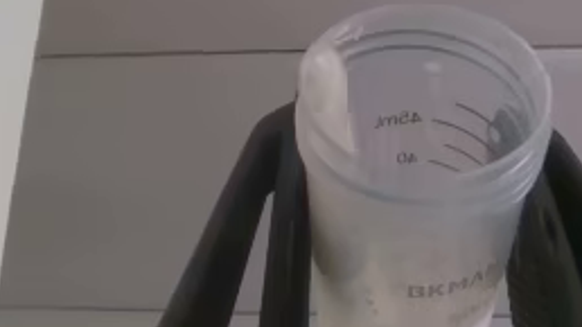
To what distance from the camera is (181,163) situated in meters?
1.108

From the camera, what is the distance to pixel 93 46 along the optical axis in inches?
45.82

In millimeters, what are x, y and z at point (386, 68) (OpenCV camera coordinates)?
(16, -15, 117)

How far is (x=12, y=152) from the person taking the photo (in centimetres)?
33.1

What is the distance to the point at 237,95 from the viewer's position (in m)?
1.115

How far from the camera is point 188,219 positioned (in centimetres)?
108.8

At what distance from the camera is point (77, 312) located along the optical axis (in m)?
1.052

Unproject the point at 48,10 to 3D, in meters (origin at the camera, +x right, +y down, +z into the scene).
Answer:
(-0.375, -0.239, 1.169)

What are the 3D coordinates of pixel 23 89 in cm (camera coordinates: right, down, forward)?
(-12.0, -3.4, 34.1)

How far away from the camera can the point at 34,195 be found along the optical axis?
44.56 inches

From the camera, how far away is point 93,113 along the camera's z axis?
1.148 metres

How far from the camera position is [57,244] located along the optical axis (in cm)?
110.7
